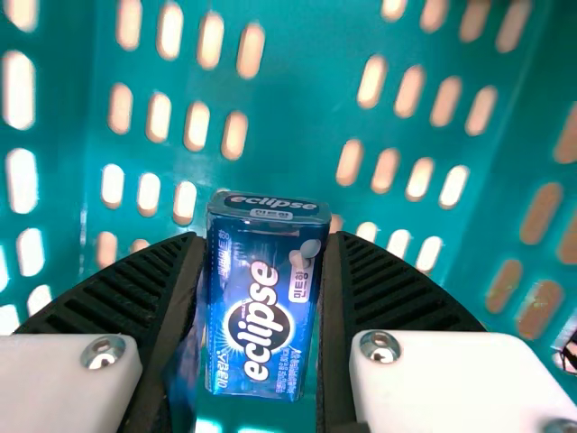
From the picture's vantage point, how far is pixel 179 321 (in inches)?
3.19

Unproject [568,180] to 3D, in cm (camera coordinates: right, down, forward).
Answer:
(10.5, -1.1, 13.0)

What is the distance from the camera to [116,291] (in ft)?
0.292

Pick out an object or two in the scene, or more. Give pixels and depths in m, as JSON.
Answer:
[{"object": "blue box", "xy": [261, 316], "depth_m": 0.120}]

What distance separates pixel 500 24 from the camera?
0.152 meters

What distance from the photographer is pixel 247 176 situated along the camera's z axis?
17.1cm

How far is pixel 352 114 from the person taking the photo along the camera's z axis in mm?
163

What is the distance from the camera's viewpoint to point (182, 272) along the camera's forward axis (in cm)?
10.0

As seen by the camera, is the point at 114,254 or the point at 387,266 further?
the point at 114,254

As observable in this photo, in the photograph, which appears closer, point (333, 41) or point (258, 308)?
point (258, 308)

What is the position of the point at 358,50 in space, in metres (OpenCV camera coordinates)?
(0.031, -0.071, 0.156)

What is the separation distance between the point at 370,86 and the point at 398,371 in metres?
0.131

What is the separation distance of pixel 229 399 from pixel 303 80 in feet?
0.559

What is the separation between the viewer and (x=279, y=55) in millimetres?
156

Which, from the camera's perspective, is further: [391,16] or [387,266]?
[391,16]

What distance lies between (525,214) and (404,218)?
0.051 meters

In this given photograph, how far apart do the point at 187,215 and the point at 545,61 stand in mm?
175

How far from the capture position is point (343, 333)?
7.9 centimetres
